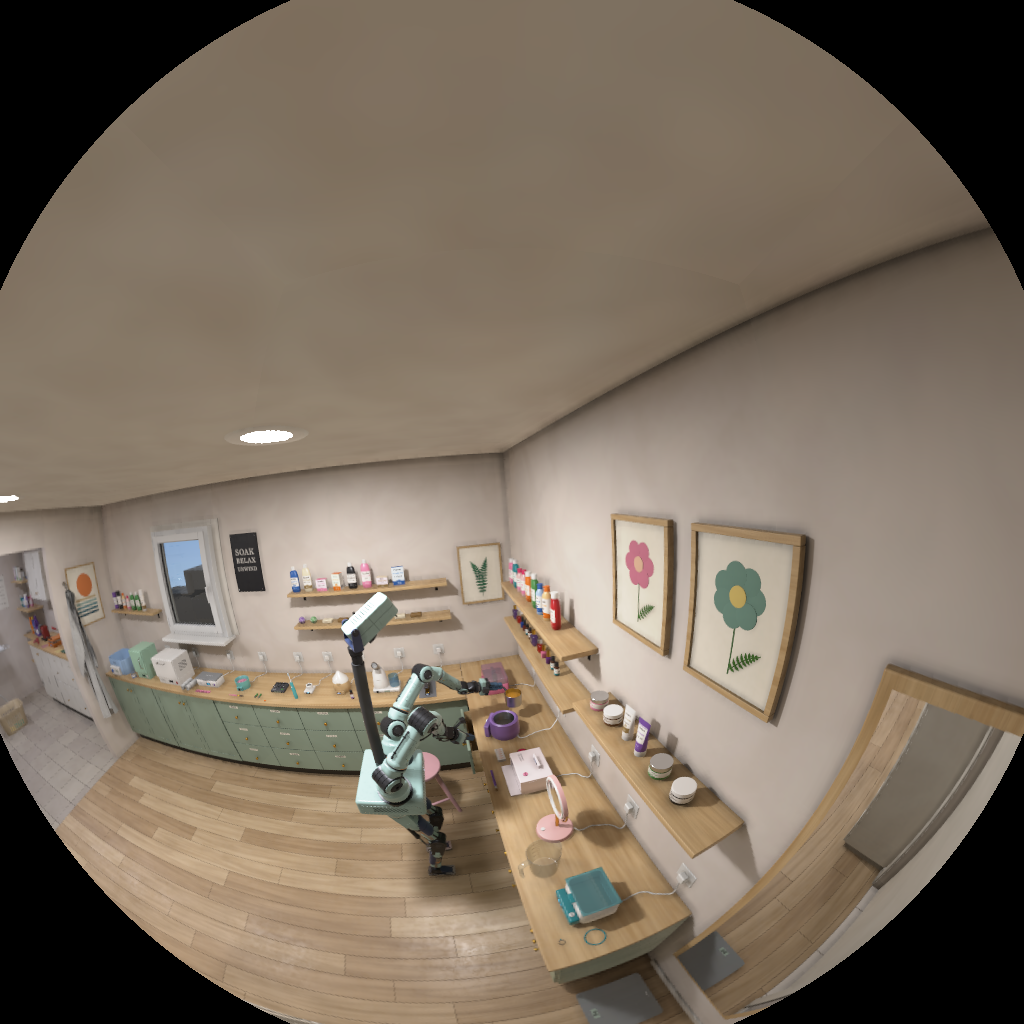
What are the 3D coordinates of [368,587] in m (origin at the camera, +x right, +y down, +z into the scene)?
(-1.011, 0.532, 2.183)

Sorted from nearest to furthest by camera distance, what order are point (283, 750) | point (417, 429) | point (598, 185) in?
point (598, 185)
point (417, 429)
point (283, 750)

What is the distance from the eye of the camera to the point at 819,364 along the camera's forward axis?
1.018 feet

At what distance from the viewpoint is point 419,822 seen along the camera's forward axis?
41.65 inches

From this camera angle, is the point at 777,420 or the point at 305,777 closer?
the point at 777,420

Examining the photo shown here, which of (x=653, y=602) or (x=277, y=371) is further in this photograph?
(x=653, y=602)

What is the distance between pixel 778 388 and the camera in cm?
39.8

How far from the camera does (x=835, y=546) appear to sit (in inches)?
12.83

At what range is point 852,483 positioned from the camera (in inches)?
11.50

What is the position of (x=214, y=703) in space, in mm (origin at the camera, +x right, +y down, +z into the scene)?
(-2297, 1478, 1559)

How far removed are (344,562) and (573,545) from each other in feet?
5.673

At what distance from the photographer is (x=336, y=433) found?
1161 mm

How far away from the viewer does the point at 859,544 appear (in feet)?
0.932

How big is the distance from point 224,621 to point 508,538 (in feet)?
8.091

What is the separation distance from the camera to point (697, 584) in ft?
2.073

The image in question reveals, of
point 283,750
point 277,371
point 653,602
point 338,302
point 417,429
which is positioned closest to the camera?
point 338,302

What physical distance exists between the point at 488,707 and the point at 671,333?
6.849 ft

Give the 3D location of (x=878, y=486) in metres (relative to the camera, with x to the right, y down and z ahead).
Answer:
(0.480, -0.033, 0.250)

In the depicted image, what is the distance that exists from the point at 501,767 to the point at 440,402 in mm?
1614

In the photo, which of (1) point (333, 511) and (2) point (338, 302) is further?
(1) point (333, 511)

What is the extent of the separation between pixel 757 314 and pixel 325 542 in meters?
2.576

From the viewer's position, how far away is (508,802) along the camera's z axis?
107.5 centimetres

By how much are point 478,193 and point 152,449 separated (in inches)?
53.61
